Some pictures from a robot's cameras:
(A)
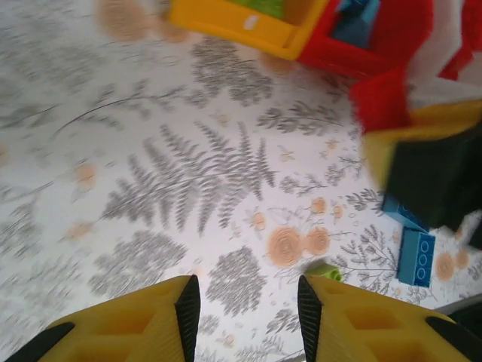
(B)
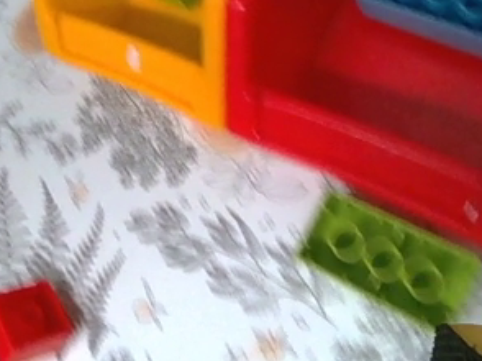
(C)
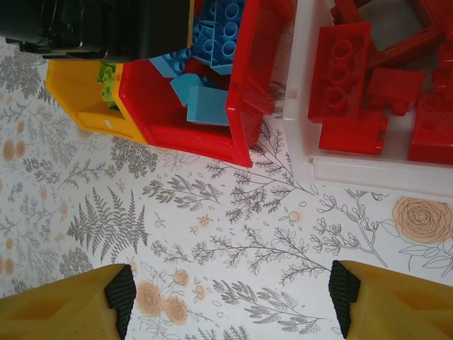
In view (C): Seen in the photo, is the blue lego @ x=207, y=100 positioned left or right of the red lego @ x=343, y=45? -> left
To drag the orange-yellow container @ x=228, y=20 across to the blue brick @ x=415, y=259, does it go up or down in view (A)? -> down
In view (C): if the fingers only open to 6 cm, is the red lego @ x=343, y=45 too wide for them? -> no
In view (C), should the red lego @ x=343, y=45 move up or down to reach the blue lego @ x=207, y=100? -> down
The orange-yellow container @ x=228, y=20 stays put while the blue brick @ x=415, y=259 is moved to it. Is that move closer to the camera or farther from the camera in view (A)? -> closer
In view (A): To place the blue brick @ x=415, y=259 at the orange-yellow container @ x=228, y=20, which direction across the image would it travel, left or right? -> left
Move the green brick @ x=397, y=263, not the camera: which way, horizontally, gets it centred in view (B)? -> left
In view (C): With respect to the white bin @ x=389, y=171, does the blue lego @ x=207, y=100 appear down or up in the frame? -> up
